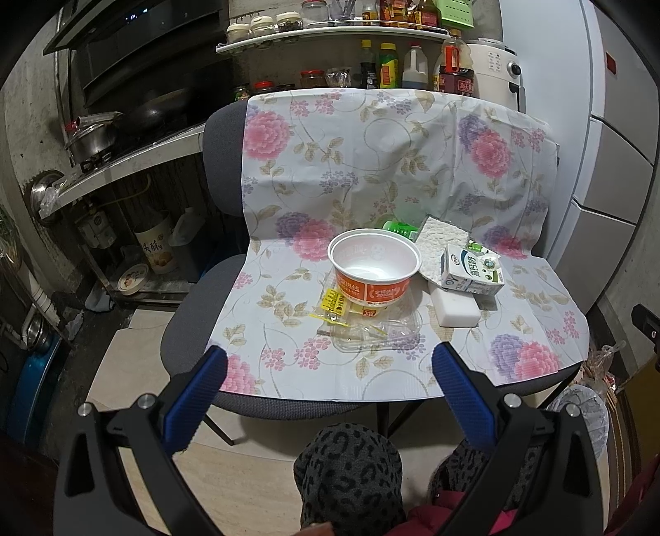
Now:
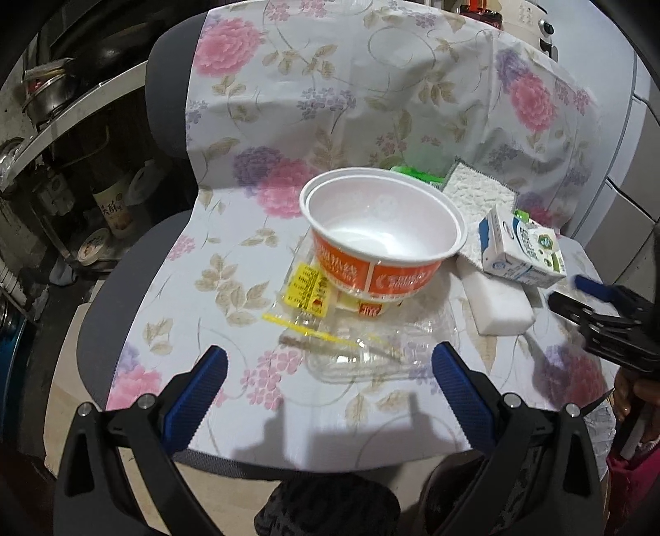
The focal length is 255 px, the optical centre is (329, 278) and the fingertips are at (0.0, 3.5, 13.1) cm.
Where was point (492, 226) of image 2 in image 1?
[445, 258]
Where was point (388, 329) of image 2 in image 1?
[380, 323]
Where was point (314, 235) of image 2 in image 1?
[336, 271]
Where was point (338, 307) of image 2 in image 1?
[350, 311]
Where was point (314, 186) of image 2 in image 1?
[335, 242]
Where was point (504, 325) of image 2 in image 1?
[455, 319]
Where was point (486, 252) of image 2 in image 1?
[443, 274]
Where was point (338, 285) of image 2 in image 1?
[350, 298]
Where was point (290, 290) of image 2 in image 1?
[323, 302]
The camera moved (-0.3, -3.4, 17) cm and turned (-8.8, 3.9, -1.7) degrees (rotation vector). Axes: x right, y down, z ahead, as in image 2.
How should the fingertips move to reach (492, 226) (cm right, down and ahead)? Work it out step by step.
Same point in image 1: (445, 258)
Lens distortion: too large to triangulate
Estimated depth ≈ 22.1 cm
Right of the camera ≈ 16.9 cm
Down from the camera ≈ -5.4 cm
From the fingertips = (right, down, depth) − fingertips = (16.9, -5.4, 22.1) − (0.0, 3.5, 13.1) = (16.9, -8.9, 9.0) cm
Between the fingers? no
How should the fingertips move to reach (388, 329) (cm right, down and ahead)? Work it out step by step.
Same point in image 1: (380, 323)
Lens distortion: small
With the camera's turn undone = (380, 323) rotated by (8.8, -3.9, 1.7) degrees = (361, 284)
Shift in y = 284 − 329 = -45 px
Pixels from centre = 284 − 278 = 6 px
Depth = (focal length × move down − pixels from centre × move ahead) ÷ shift = (255 × (-3.4) − 6 × 17) ÷ (-45) = (-867 − 102) ÷ (-45) = -969 ÷ (-45) = 21.5 cm
Right of the camera ≈ 5.2 cm
Down from the camera ≈ 4.5 cm
From the fingertips = (right, down, depth) − fingertips = (5.2, 4.5, 21.5) − (0.0, 3.5, 13.1) = (5.2, 1.0, 8.4) cm
Between the fingers? no
